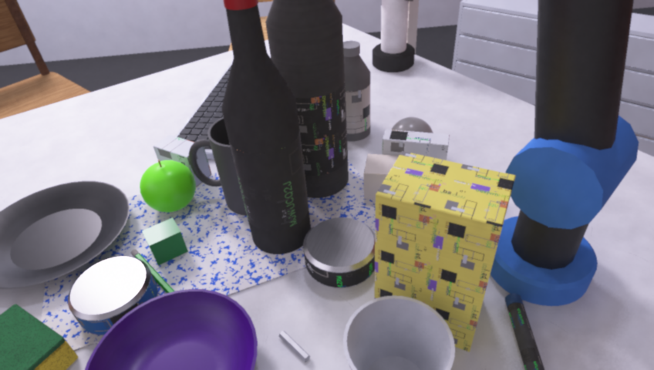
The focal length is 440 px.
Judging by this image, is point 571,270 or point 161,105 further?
point 161,105

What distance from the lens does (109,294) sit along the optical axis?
464mm

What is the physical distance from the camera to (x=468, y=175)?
370 mm

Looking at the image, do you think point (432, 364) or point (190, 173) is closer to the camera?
point (432, 364)

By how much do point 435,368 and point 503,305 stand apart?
0.420 feet

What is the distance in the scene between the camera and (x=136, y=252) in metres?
0.547

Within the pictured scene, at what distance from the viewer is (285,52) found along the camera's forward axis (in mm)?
490

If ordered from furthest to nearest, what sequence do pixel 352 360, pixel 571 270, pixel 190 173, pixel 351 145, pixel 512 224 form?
pixel 351 145 > pixel 190 173 > pixel 512 224 > pixel 571 270 > pixel 352 360

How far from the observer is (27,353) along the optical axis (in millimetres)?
416

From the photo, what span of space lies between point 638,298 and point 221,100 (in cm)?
69.6

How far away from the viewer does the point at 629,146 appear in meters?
0.392

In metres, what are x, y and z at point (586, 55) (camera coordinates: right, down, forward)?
(0.193, -0.097, 0.330)

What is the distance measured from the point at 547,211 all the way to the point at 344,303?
0.735ft

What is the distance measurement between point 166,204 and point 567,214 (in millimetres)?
462

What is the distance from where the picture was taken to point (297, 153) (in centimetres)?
47.3

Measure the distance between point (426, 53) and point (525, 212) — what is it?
7.739 feet

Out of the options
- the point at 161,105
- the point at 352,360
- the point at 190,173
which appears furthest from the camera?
the point at 161,105

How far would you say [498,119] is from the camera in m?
0.752

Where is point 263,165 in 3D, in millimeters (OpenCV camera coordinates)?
(-65, -20, 455)

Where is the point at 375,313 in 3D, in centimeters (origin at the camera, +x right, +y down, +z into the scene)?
(4.4, 11.5, 39.6)

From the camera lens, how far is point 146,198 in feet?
1.898

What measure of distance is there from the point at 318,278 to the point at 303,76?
228 millimetres

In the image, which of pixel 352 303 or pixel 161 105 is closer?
pixel 352 303
